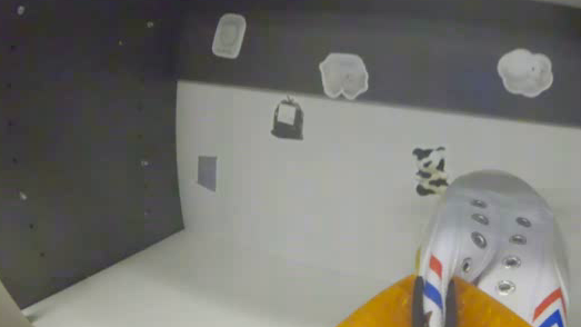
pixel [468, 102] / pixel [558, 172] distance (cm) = 11.5
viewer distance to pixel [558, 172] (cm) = 25.4
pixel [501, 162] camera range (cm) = 27.6
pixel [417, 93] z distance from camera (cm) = 29.2
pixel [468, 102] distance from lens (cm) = 27.4
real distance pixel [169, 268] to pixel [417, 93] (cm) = 34.8
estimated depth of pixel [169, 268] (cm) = 39.1
